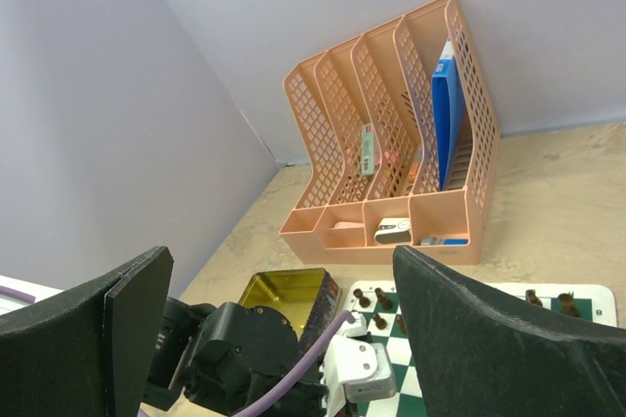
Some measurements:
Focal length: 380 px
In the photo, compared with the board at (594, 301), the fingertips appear higher.
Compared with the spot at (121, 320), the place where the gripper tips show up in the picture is higher.
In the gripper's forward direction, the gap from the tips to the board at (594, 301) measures 0.10 meters.
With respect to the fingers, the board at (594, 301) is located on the right.
